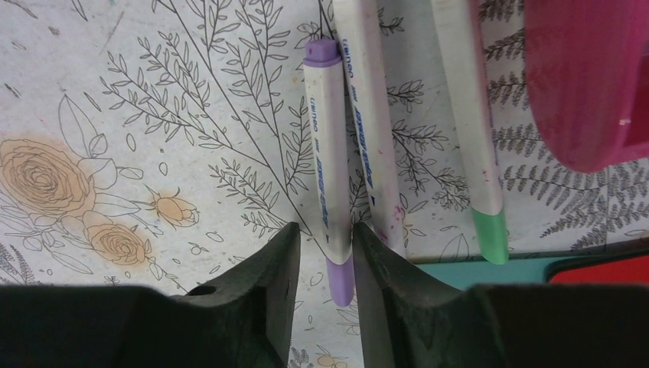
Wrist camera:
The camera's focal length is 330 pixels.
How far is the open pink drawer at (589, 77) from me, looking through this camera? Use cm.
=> approx. 7.9 centimeters
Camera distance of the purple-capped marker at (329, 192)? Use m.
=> approx. 0.131 meters
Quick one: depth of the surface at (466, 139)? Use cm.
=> approx. 12.2 centimeters
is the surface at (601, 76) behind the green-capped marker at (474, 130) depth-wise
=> nope
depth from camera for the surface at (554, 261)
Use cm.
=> approx. 15.7 centimeters
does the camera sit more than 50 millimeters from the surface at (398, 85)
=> yep
